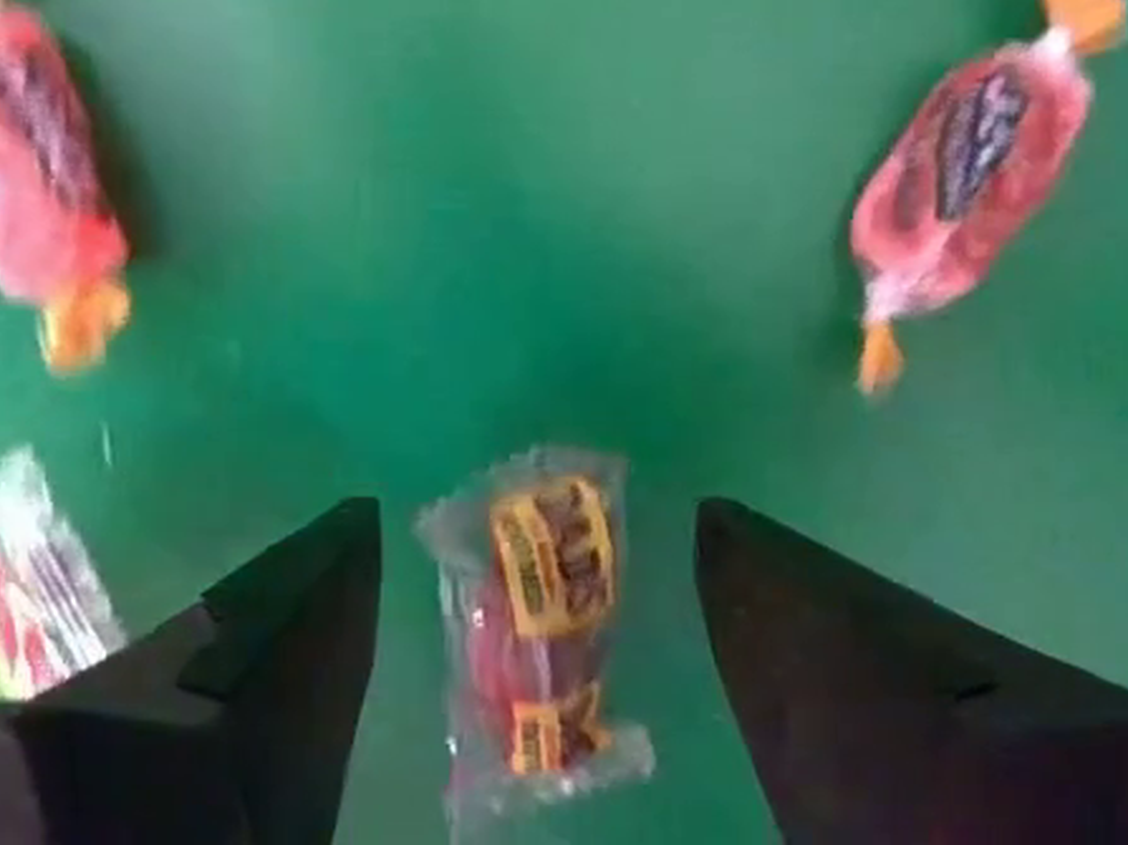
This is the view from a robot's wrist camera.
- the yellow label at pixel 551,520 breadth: 1.6 cm
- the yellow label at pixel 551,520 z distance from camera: 11.3 cm
